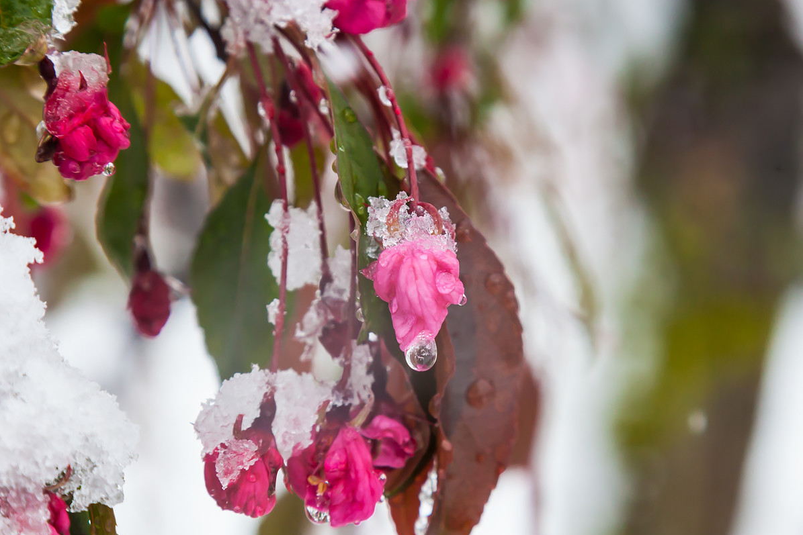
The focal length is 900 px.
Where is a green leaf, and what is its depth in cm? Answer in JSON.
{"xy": [357, 195], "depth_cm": 11.8}
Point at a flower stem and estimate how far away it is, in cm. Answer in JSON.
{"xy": [283, 193], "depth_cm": 13.0}
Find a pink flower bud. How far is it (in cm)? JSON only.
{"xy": [83, 117], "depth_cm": 11.7}
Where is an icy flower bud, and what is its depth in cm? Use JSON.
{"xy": [415, 269], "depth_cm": 10.8}
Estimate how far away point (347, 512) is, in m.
0.119
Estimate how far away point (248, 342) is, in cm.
15.0
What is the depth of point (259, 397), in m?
0.125
